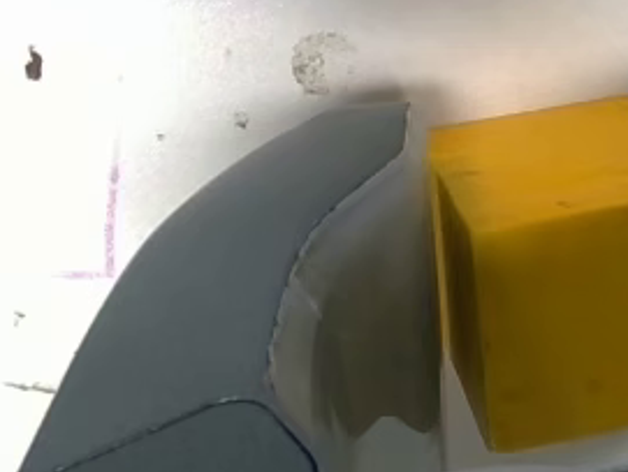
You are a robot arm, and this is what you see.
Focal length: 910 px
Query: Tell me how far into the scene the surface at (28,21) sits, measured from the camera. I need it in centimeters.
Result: 14 centimeters
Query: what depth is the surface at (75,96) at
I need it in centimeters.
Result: 15 centimeters
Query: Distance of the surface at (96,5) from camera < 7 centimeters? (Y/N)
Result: N
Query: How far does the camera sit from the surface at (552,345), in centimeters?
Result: 12 centimeters
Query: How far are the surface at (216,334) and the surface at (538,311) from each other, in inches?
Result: 2 inches
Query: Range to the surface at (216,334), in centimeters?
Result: 8 centimeters
